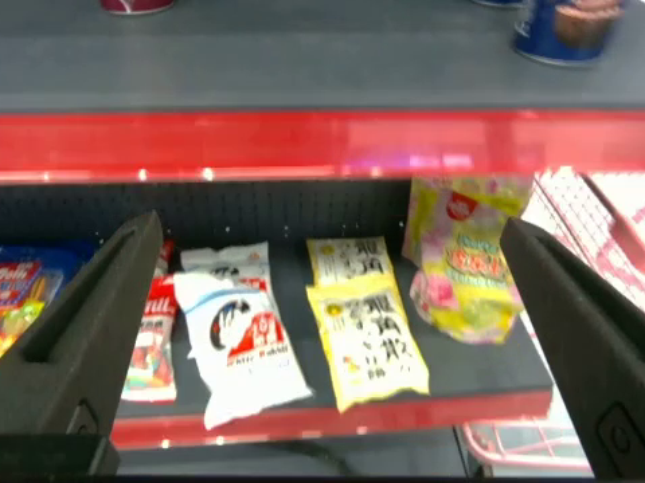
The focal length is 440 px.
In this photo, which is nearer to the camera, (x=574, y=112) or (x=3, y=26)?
(x=574, y=112)

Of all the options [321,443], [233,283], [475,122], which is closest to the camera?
[475,122]

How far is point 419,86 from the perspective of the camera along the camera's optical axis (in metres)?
0.26

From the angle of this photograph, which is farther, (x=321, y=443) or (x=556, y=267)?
(x=321, y=443)

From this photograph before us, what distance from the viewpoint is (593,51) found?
286 mm

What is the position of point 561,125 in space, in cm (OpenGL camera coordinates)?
(13.4, 6.5, -25.6)

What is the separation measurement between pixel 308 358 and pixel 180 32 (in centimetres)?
37.1

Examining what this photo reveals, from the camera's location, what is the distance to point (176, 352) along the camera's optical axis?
51.9 cm

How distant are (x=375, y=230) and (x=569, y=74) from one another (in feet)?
1.29

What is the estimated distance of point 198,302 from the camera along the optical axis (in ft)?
1.66

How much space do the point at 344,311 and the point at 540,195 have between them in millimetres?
295

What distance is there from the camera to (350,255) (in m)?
0.63

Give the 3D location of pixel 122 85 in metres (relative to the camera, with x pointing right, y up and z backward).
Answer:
(-0.115, 0.090, -0.251)

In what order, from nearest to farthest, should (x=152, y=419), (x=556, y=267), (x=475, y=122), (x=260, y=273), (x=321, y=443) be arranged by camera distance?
1. (x=556, y=267)
2. (x=475, y=122)
3. (x=152, y=419)
4. (x=260, y=273)
5. (x=321, y=443)

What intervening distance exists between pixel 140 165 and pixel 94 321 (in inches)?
6.96

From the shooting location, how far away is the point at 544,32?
28.9cm

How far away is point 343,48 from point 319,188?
31.5 cm

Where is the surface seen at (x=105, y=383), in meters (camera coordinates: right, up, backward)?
(-0.044, -0.029, -0.087)

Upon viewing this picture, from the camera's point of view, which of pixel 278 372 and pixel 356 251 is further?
pixel 356 251

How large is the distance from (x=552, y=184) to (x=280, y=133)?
457 mm

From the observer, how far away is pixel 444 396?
510 millimetres

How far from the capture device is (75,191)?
568mm

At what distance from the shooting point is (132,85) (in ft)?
0.82
